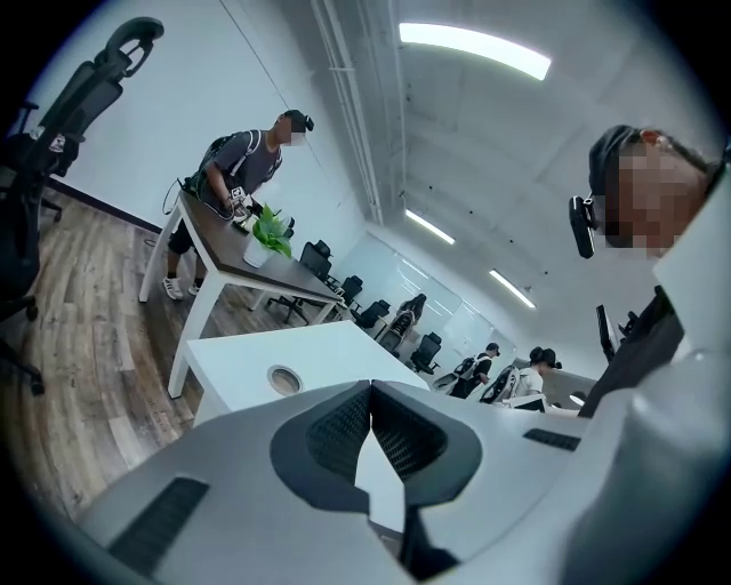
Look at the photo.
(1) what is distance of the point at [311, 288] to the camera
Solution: About 106.9 cm.
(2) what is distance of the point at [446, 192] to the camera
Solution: About 334.0 cm.
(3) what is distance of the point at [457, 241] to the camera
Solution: About 439.6 cm.
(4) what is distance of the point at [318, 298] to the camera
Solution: About 119.7 cm.
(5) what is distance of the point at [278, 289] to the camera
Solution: About 75.7 cm.
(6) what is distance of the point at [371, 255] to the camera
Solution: About 476.1 cm.
